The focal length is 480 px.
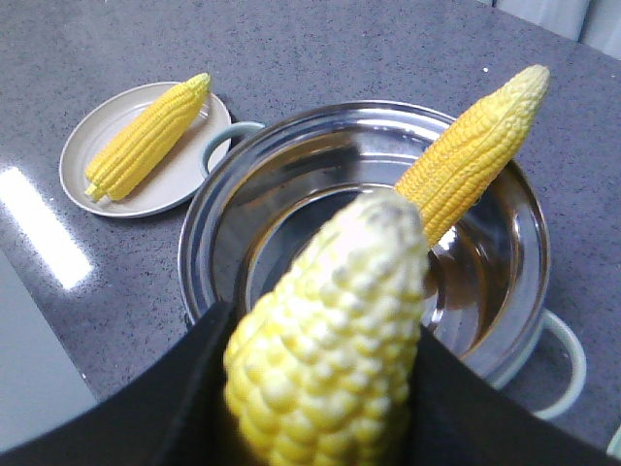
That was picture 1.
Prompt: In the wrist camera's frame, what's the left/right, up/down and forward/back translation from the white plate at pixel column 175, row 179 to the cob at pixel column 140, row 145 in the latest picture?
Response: 3.1 centimetres left, 3.5 centimetres up, 2.3 centimetres back

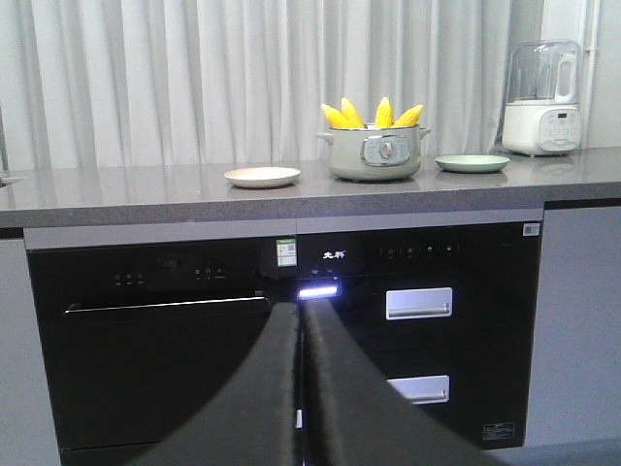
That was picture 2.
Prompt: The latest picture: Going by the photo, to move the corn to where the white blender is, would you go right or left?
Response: Right

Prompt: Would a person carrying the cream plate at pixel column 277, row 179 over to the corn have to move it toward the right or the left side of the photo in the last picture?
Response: Right

